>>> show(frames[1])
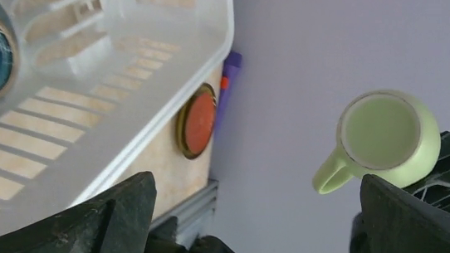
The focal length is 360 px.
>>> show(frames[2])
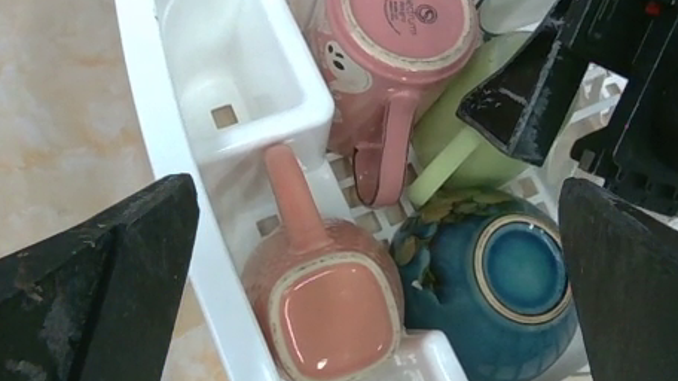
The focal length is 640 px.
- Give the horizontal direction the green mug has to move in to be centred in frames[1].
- left
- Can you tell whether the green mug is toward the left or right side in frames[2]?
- right
